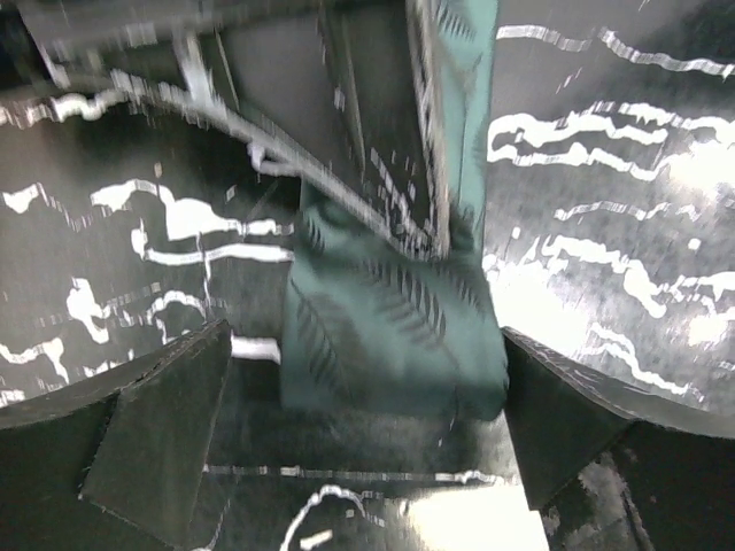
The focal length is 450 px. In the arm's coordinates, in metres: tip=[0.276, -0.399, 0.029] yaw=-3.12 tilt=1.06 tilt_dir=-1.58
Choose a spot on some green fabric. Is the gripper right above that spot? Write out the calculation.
Green fabric: at (392, 333)
Going straight down, the gripper lands at: (363, 337)
Offset right in the picture ≈ 0.007 m
Offset up in the picture ≈ -0.001 m
Picture right, in the arm's axes = (cos(yaw), sin(yaw)) = (cos(-3.12), sin(-3.12)) = (-1.000, -0.022)
Picture up, in the arm's axes = (-sin(yaw), cos(yaw)) = (0.022, -1.000)
Move = offset right × picture right + offset up × picture up = 0.007 × (-1.000, -0.022) + (-0.001) × (0.022, -1.000) = (-0.007, 0.001) m
Goal = tip + move = (0.276, -0.399) + (-0.007, 0.001) = (0.269, -0.398) m
Length of the move = √((-0.007)² + 0.001²) = 0.007 m
Lined up (within 0.02 m)? 0.007 < 0.02, so yes
